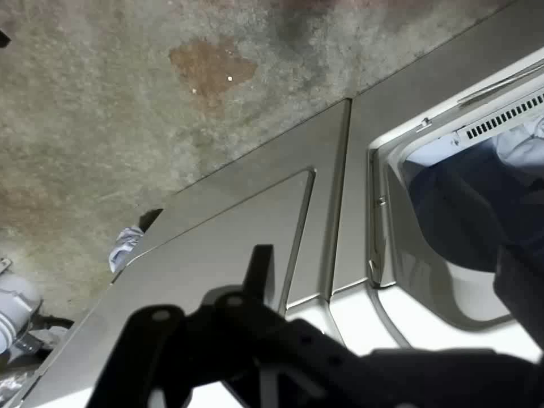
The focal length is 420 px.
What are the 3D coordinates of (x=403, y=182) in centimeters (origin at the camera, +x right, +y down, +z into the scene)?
(24.1, -3.9, 74.2)

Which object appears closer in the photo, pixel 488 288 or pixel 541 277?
pixel 541 277

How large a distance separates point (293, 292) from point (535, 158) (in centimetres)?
64.8

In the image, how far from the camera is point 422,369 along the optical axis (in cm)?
8.8

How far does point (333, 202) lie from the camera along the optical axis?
70.2cm

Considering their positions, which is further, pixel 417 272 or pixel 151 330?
pixel 417 272

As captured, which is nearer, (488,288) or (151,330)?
(151,330)

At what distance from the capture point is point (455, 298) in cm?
49.4

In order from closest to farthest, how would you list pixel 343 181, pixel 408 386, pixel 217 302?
pixel 408 386 < pixel 217 302 < pixel 343 181

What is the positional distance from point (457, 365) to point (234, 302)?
5.8 centimetres

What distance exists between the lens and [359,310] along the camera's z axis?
18.97 inches

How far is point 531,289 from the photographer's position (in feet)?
0.420

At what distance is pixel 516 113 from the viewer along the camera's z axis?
697mm

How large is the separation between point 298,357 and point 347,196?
2.058 feet

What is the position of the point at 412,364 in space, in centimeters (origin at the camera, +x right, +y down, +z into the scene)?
(3.2, 3.6, 9.0)

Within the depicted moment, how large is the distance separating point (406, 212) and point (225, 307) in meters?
0.603

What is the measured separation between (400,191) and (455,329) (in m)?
0.313

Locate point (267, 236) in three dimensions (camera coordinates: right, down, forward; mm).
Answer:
(-8, 59, 751)

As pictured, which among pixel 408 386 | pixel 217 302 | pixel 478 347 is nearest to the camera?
pixel 408 386

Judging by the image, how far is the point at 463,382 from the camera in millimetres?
83

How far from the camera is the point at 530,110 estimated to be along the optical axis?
2.259 feet

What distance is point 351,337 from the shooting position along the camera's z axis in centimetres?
49.3

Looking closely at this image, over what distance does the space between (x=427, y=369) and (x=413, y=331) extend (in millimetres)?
422
